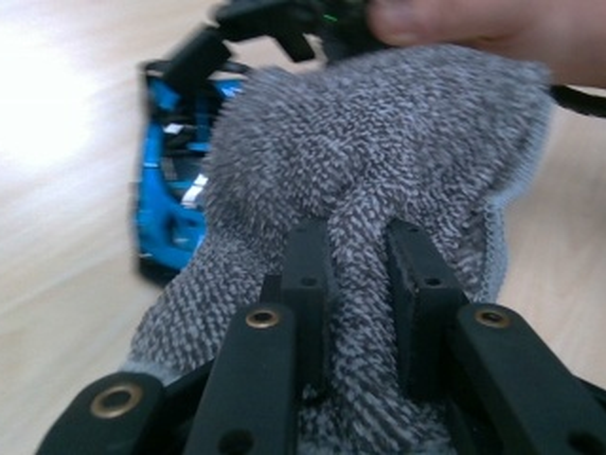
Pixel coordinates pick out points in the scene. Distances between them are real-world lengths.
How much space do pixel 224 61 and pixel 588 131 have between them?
0.31 m

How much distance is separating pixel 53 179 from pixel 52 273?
0.06 metres

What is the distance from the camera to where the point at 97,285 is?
0.19m

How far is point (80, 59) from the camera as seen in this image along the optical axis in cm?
29.6

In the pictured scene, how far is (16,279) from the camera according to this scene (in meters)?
0.18

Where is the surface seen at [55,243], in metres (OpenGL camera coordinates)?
(-0.117, -0.008, -0.196)

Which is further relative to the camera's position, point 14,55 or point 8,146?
point 14,55

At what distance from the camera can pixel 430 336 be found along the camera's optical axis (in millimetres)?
71

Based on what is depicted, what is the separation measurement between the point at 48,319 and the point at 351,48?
0.557ft

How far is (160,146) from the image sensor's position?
21.2 cm

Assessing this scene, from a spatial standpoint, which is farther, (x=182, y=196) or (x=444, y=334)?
(x=182, y=196)

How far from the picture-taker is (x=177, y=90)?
0.751ft

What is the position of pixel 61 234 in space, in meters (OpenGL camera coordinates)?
(-0.116, -0.003, -0.200)

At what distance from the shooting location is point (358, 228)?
0.304ft

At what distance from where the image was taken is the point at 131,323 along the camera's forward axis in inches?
6.93

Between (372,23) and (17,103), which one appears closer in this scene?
(372,23)

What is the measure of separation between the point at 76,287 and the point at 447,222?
162mm
